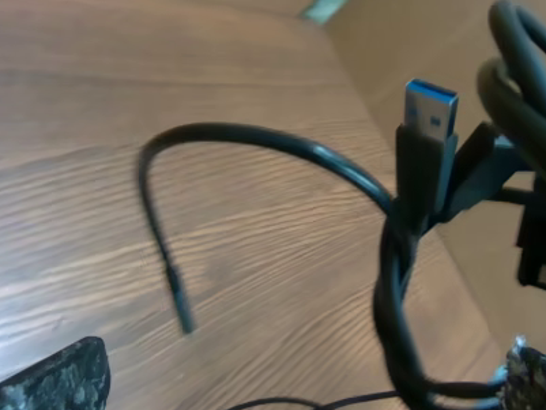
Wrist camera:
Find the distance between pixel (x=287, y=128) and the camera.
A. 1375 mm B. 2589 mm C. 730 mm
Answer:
C.
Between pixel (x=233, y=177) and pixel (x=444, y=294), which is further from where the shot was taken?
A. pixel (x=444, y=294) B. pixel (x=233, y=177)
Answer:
A.
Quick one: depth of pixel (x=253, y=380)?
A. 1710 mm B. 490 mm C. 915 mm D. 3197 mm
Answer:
B.
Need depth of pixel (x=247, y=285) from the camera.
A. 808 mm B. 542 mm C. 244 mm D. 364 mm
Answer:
B.
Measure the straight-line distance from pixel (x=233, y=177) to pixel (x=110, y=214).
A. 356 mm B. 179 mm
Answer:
B.
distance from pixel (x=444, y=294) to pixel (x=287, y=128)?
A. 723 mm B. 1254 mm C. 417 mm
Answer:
C.
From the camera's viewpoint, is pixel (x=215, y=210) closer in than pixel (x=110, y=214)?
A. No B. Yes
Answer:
A.
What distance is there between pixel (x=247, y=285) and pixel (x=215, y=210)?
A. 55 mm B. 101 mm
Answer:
B.
